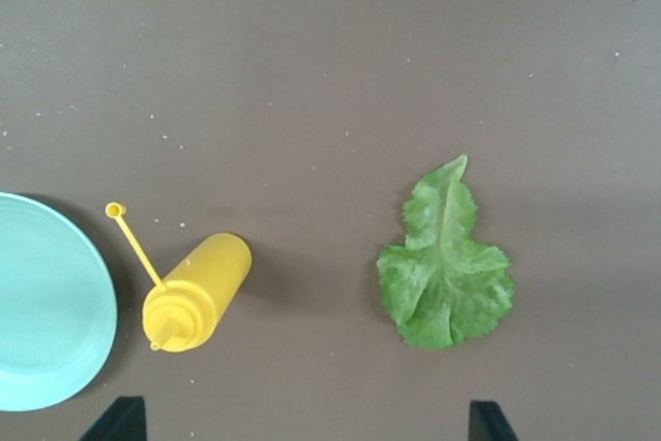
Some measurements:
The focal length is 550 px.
**Question:** Assess: does a 10 centimetres forward motion of the gripper take the fingertips past the green lettuce leaf? Reply YES or NO.
**Answer:** NO

**Question:** which direction should the gripper slide sideways so it gets farther from the green lettuce leaf?
**Answer:** Left

**Question:** The yellow squeeze bottle is the target. Which way does the mint-green plate at column 6, row 310 have to move in the image to reach it, right or left?
**Answer:** Right

